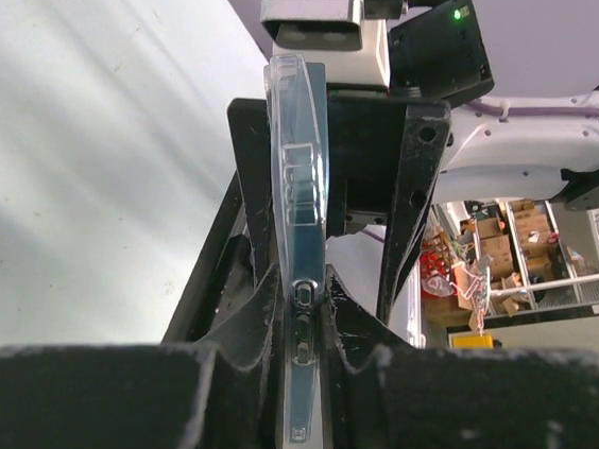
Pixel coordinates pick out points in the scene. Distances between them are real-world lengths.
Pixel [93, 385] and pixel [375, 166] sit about 202 millimetres from each other.
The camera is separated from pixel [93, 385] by 33 millimetres.
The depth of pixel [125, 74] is 382 millimetres.
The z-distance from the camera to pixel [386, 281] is 206 millimetres.
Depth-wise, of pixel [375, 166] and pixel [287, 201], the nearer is pixel [287, 201].
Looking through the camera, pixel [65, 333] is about 280 millimetres away.
